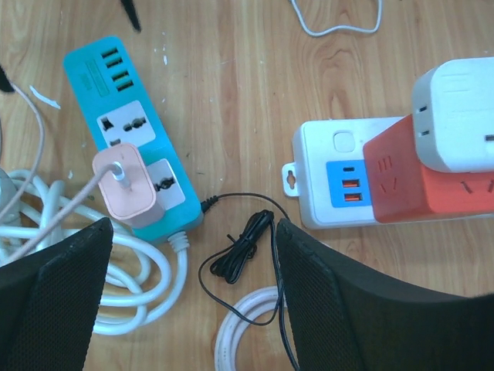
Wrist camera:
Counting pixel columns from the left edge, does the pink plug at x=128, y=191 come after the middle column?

no

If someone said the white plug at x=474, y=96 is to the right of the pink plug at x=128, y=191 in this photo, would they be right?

yes

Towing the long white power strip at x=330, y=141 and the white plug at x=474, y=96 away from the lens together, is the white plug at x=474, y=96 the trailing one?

yes

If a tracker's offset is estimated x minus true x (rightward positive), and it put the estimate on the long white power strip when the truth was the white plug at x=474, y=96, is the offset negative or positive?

negative

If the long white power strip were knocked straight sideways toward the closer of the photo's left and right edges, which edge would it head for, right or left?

right

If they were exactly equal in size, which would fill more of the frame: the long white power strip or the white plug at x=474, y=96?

the white plug

